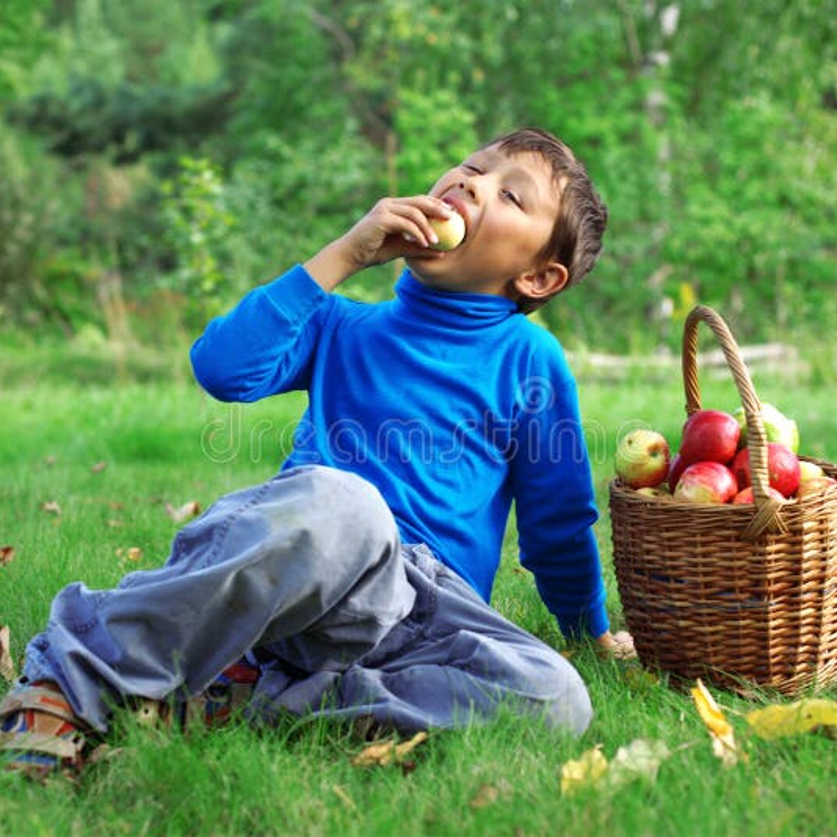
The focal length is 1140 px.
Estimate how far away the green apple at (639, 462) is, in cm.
256.6
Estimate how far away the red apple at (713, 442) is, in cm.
249.4
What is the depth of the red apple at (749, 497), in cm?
236.1
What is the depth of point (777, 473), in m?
2.361
